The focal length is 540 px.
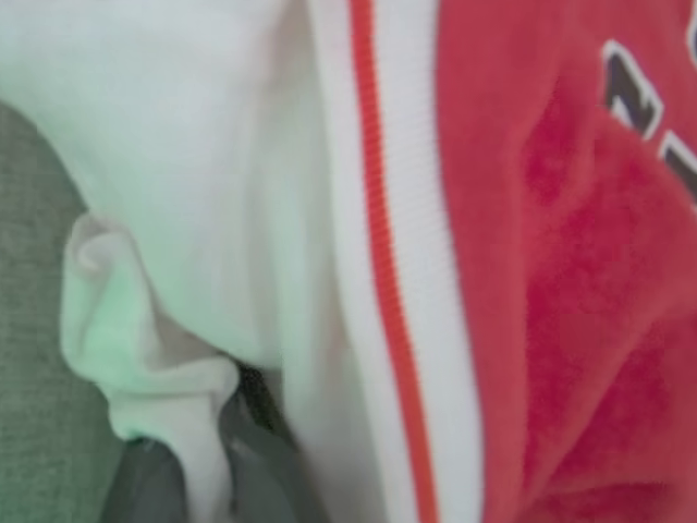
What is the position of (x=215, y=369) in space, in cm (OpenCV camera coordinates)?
(-1.9, 1.6, 7.7)

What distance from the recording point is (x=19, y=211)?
65 millimetres

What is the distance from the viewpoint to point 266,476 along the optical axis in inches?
2.70

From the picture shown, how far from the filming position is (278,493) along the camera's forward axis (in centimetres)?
6.7

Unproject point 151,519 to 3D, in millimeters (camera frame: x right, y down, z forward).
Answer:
(-23, 31, 60)

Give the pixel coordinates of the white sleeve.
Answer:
[167,169]

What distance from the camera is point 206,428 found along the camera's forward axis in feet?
0.241

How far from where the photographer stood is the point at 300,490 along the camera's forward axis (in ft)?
0.220

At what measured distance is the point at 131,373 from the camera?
0.070 meters

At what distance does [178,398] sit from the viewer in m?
0.074

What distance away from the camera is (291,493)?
0.066 m

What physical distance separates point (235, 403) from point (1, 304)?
37mm
